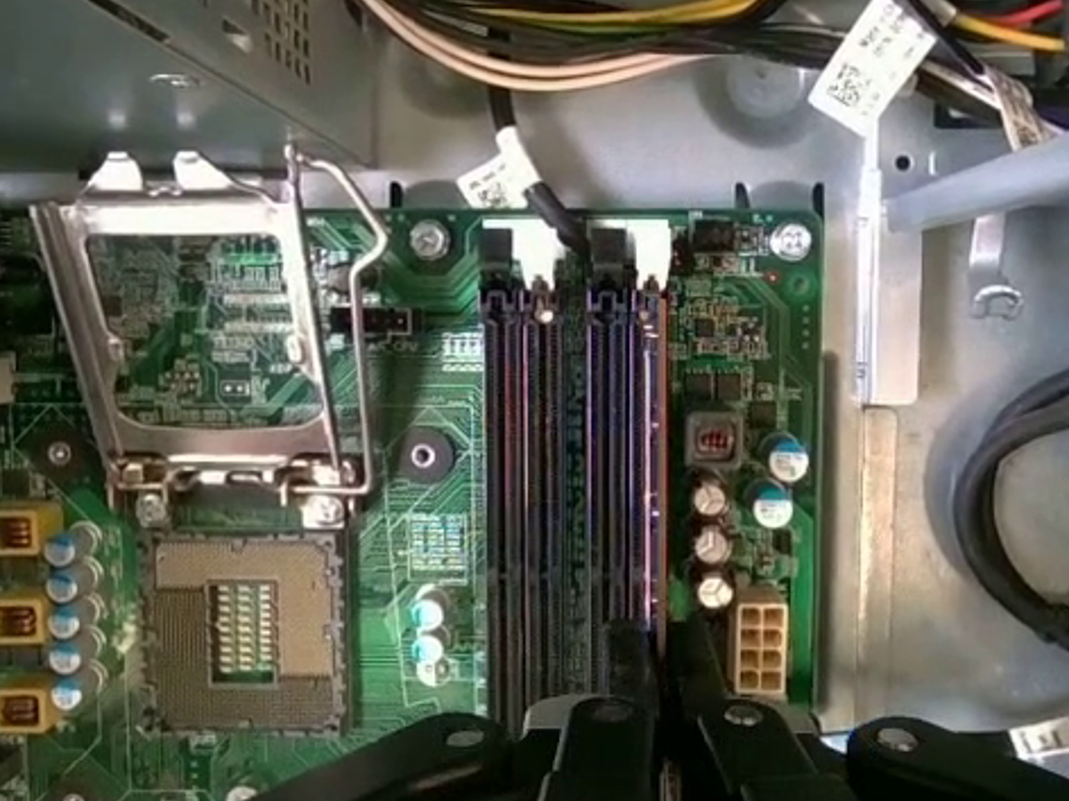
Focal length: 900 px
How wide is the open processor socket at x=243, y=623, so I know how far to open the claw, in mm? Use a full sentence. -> The open processor socket at x=243, y=623 measures 40 mm across.
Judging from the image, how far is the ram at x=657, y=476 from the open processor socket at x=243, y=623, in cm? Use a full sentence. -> distance from the ram at x=657, y=476 to the open processor socket at x=243, y=623 is roughly 9.2 cm
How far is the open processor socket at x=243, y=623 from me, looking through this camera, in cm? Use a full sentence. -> Along the camera's viewing axis, the open processor socket at x=243, y=623 is 18.5 cm out.
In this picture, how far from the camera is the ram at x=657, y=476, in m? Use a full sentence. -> The depth of the ram at x=657, y=476 is 0.170 m.
